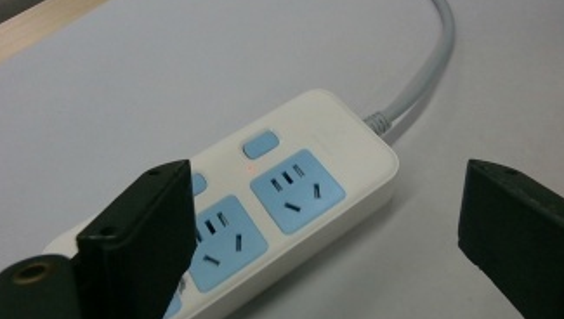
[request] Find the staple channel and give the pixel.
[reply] No staple channel visible.
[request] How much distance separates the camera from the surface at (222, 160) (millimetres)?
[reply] 192 millimeters.
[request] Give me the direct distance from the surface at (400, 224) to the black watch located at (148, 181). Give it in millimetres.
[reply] Can't see any black watch.
